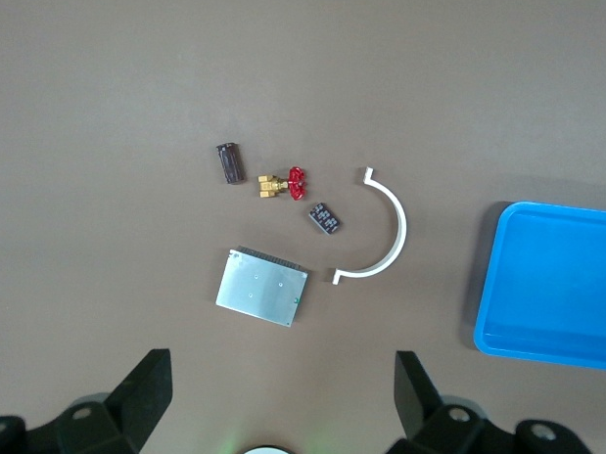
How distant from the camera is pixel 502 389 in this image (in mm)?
676

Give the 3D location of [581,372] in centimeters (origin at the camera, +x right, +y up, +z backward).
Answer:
(49.7, -26.0, -66.6)

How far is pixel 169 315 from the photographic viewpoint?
2.203 feet

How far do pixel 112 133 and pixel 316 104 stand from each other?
1.105 feet

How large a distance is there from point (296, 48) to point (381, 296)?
429mm

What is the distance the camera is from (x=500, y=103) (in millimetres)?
592

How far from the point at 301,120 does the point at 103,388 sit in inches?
23.77

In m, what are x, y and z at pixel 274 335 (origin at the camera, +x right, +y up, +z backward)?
(-0.050, -0.192, -0.672)

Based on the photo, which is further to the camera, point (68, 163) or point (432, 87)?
point (68, 163)

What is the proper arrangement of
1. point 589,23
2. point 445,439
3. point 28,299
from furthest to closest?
1. point 28,299
2. point 589,23
3. point 445,439

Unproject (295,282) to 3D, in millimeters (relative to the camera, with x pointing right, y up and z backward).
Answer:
(-12, -89, -614)

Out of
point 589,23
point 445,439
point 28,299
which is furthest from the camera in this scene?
point 28,299

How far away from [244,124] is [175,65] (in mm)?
141

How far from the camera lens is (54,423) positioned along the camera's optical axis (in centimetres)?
10.3

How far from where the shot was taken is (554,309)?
64.4 cm

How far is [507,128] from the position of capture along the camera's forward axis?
598 mm

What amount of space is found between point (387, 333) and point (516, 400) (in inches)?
10.75

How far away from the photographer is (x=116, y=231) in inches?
25.50

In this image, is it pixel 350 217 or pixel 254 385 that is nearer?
pixel 350 217

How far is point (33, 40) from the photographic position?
59.8 centimetres

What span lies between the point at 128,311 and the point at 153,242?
0.14m

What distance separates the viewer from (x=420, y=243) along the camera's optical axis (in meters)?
0.64
